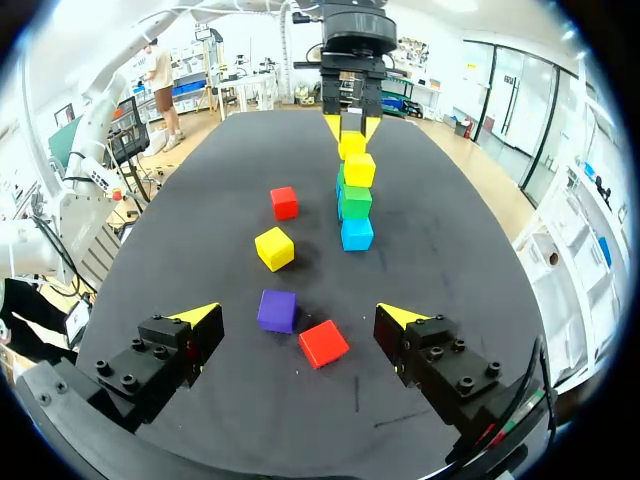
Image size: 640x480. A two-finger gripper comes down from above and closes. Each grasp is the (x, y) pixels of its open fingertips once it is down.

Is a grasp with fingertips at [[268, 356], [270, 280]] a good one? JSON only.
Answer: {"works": true}

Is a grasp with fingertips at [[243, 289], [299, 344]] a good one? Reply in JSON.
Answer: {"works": false, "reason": "blocked"}

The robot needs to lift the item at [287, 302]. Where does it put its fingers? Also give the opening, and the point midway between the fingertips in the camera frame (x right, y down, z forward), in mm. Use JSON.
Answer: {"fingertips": [[252, 312], [307, 319]], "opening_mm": 52, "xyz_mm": [-25, 79, 187]}

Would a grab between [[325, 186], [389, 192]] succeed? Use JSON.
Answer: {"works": true}

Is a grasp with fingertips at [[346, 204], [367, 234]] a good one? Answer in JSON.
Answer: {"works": false, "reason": "finger_hits_object"}

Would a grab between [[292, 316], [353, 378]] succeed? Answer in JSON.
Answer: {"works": false, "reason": "blocked"}

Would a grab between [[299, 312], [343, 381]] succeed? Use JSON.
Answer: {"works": false, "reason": "blocked"}

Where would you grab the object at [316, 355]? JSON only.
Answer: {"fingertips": [[294, 362], [347, 334]]}

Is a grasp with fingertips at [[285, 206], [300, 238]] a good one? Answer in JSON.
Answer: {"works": false, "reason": "finger_hits_object"}

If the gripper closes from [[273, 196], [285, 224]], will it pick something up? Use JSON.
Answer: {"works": true}

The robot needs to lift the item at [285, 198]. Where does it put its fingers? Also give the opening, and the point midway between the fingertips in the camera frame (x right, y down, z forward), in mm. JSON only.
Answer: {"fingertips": [[265, 211], [302, 204]], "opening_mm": 53, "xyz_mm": [-30, -34, 289]}

